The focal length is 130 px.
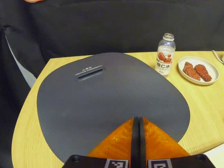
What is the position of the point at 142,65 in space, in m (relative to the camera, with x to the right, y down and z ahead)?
(0.058, -0.041, 0.237)

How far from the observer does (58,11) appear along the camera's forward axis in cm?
52.5

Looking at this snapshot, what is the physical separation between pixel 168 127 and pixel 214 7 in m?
0.76

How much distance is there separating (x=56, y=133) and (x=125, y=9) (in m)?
0.60

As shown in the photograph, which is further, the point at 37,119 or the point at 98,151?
the point at 37,119

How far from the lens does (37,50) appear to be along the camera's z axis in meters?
0.81

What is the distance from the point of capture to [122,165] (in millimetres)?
68

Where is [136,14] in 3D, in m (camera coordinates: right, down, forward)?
(0.104, -0.370, 0.520)

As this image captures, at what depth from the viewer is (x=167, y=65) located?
430 mm

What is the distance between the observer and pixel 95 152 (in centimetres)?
9.2

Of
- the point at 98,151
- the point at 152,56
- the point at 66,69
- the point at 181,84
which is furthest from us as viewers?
the point at 152,56

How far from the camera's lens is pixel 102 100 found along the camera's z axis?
7.60 inches

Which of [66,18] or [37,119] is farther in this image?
[66,18]

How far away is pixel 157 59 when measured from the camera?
1.443 feet

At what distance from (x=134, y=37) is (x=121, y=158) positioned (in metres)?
0.65

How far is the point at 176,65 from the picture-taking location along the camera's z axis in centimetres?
54.6

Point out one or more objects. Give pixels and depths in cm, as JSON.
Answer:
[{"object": "wooden table", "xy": [211, 104], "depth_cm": 34.8}, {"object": "drink bottle", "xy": [166, 55], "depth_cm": 39.9}]

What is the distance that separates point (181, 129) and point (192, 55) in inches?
24.82
